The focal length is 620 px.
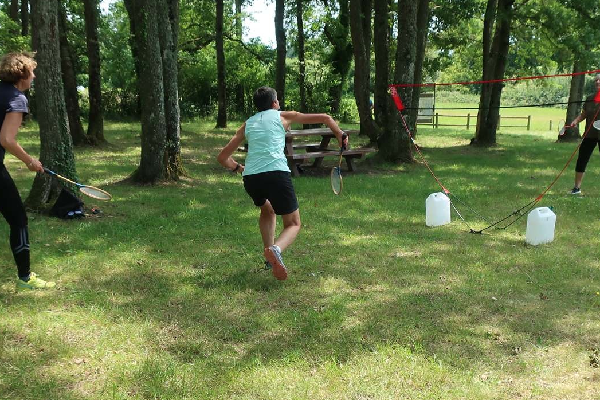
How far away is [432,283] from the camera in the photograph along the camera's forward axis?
617 centimetres

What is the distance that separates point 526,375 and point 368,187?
7.97 meters

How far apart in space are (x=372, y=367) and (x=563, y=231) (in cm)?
509

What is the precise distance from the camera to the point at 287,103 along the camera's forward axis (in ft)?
117

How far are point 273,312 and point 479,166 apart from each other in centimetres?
1158

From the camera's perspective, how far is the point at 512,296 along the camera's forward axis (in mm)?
5807

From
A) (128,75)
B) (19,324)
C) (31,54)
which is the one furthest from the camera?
(128,75)

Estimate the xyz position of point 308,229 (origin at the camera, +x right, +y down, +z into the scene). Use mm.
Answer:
(123, 408, 8501)

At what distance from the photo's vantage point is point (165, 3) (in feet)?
36.5

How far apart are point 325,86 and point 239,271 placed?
29.5 metres

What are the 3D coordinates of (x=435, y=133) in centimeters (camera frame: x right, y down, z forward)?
(623, -302, 2863)

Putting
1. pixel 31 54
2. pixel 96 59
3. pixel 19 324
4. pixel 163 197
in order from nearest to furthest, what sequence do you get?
pixel 19 324 → pixel 31 54 → pixel 163 197 → pixel 96 59

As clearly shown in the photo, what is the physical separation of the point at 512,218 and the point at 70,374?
7.05m

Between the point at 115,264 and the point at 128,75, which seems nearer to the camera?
the point at 115,264

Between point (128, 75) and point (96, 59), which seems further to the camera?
point (128, 75)

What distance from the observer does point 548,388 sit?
3991mm

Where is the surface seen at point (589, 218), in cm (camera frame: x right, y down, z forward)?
(433, 27, 915)

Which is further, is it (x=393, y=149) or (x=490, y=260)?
(x=393, y=149)

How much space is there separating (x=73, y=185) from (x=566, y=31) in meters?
15.5

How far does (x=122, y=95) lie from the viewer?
31.5 meters

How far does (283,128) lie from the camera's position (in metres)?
6.02

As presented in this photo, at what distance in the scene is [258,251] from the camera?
7303 mm

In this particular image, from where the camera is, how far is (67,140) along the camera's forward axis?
29.4ft
